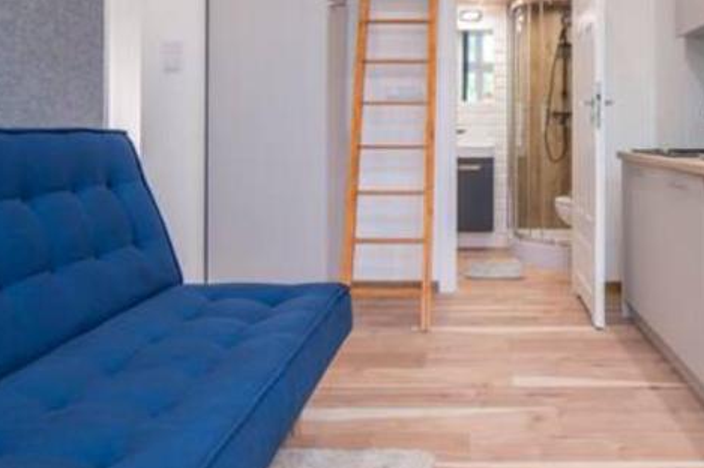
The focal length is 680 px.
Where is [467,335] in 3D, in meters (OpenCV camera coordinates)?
(0.57, 0.47, 3.30)

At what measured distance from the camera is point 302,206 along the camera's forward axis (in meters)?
3.46

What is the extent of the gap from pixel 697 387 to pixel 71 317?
2001mm

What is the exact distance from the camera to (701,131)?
125 inches

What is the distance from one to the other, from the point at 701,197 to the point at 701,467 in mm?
854

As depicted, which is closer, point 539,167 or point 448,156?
point 448,156

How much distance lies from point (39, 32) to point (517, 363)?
2114mm

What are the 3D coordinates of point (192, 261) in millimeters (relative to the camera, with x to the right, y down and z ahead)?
(-740, 105, 3547)

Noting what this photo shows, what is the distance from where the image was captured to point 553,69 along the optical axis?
5415 mm

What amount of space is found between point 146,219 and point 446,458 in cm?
116

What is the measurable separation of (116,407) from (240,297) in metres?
0.76

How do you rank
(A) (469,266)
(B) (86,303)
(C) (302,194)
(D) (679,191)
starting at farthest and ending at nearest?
(A) (469,266) → (C) (302,194) → (D) (679,191) → (B) (86,303)

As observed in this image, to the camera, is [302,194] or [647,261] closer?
[647,261]

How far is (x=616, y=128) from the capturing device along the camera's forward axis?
349cm

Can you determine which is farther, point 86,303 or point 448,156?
point 448,156

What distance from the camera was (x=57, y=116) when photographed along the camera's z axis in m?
2.24

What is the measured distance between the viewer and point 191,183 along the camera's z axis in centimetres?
348

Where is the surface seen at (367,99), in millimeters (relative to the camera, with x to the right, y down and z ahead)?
(104, -823, 4065)

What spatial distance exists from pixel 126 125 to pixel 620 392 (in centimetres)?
413

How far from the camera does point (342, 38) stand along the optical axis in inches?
150

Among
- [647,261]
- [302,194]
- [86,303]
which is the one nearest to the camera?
[86,303]

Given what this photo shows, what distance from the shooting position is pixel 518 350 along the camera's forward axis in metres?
3.04

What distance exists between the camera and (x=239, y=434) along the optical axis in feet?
4.12
